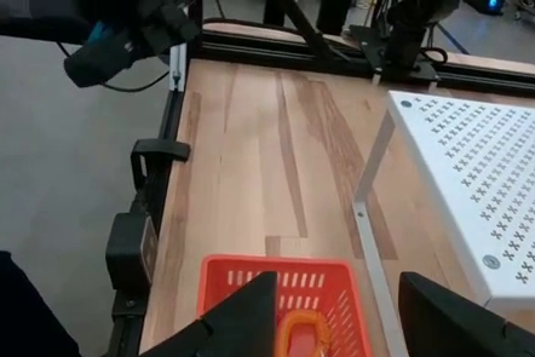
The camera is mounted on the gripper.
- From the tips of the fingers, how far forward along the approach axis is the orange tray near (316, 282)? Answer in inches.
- 6.9 in.
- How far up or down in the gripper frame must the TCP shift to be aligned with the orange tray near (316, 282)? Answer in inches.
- Down 3.9 in.
